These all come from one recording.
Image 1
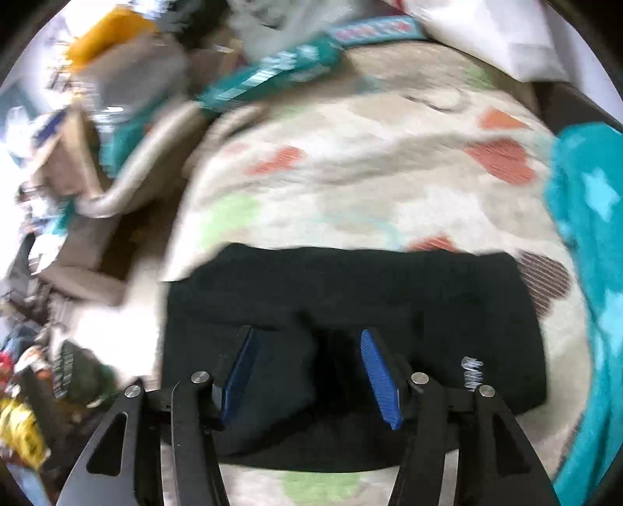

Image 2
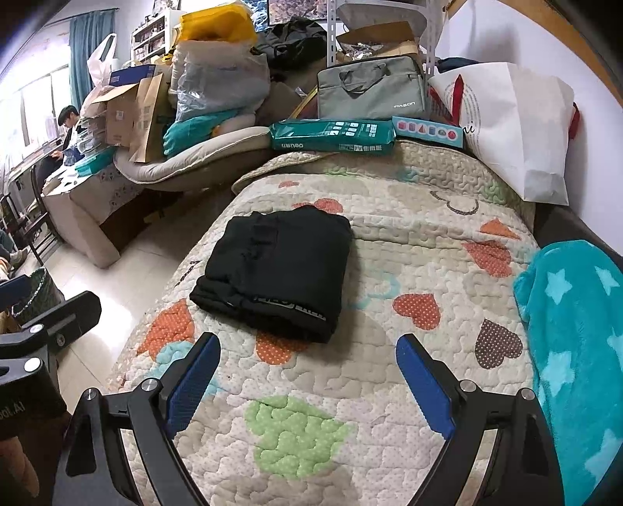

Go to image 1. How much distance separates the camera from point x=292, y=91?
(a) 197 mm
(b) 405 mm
b
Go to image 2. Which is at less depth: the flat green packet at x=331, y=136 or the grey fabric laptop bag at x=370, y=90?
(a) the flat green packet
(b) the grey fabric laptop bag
a
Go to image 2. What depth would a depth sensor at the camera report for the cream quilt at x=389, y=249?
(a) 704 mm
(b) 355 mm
b
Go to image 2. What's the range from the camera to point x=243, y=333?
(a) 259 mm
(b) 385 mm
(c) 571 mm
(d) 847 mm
a
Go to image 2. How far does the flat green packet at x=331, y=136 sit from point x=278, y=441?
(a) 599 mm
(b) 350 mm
a
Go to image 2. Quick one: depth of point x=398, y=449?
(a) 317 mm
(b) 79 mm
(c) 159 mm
c
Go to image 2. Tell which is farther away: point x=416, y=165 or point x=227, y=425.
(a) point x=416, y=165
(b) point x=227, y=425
a
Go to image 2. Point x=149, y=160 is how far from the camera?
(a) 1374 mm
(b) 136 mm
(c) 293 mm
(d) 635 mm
d
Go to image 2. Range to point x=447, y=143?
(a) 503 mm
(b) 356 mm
a
